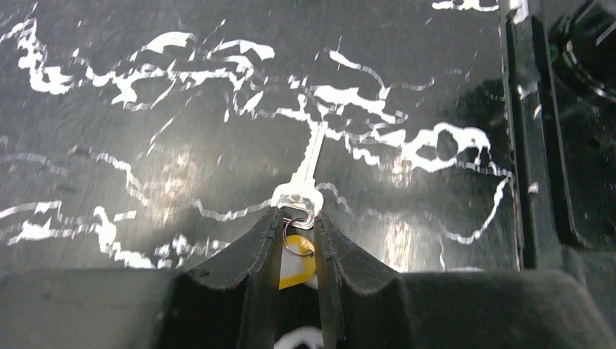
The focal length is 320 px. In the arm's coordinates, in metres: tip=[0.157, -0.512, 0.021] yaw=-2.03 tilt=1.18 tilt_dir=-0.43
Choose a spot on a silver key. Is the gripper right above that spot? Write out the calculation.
Silver key: pixel (296, 195)
Going straight down, the gripper lands at: (298, 216)
Gap right in the image ~ -0.001 m
Gap up in the image ~ 0.011 m
Image right, in the arm's axes = (cos(yaw), sin(yaw)) = (cos(-2.03), sin(-2.03)) = (-0.443, -0.896)
Image up, in the arm's axes = (-sin(yaw), cos(yaw)) = (0.896, -0.443)
Move = gap right * image right + gap up * image up = -0.001 * (-0.443, -0.896) + 0.011 * (0.896, -0.443) = (0.010, -0.004) m
New position = tip + move = (0.157, -0.512) + (0.010, -0.004) = (0.167, -0.516) m
Length of the move = sqrt(0.010**2 + (-0.004)**2) = 0.011 m
Lined up (within 0.02 m)? 0.011 < 0.02, so yes
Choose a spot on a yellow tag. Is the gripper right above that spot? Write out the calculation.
Yellow tag: pixel (298, 267)
Going straight down, the gripper lands at: (298, 216)
Gap right in the image ~ 0.000 m
Gap up in the image ~ -0.023 m
Image right, in the arm's axes = (cos(yaw), sin(yaw)) = (cos(-2.03), sin(-2.03)) = (-0.443, -0.896)
Image up, in the arm's axes = (-sin(yaw), cos(yaw)) = (0.896, -0.443)
Move = gap right * image right + gap up * image up = 0.000 * (-0.443, -0.896) + (-0.023) * (0.896, -0.443) = (-0.021, 0.010) m
New position = tip + move = (0.157, -0.512) + (-0.021, 0.010) = (0.136, -0.502) m
Length of the move = sqrt((-0.021)**2 + 0.010**2) = 0.023 m
Lined up (within 0.02 m)? 0.023 >= 0.02, so no
